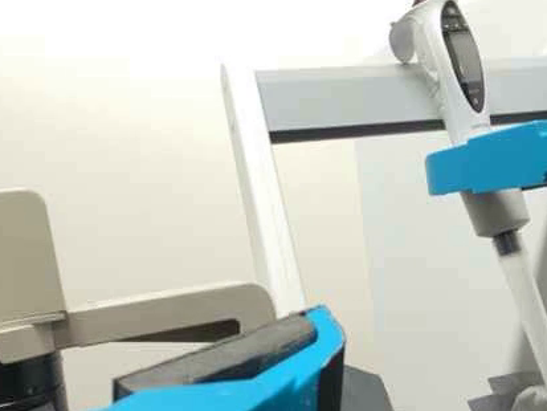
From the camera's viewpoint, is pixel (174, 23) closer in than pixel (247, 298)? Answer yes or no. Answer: no
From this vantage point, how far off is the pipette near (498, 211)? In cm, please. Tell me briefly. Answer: The z-distance from the camera to the pipette near (498, 211) is 36.2 cm.
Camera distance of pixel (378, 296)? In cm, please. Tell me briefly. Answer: The distance from the camera to pixel (378, 296) is 72.1 cm.
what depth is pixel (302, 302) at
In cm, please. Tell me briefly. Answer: Measured from the camera, pixel (302, 302) is 34.5 cm away.
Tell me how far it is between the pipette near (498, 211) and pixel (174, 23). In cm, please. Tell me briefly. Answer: The estimated distance from pixel (174, 23) to the pipette near (498, 211) is 91.8 cm.
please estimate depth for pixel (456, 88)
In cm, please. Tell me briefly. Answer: The estimated depth of pixel (456, 88) from the camera is 41.1 cm.
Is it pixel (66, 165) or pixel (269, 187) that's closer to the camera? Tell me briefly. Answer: Of pixel (66, 165) and pixel (269, 187), the one in front from the camera's view is pixel (269, 187).
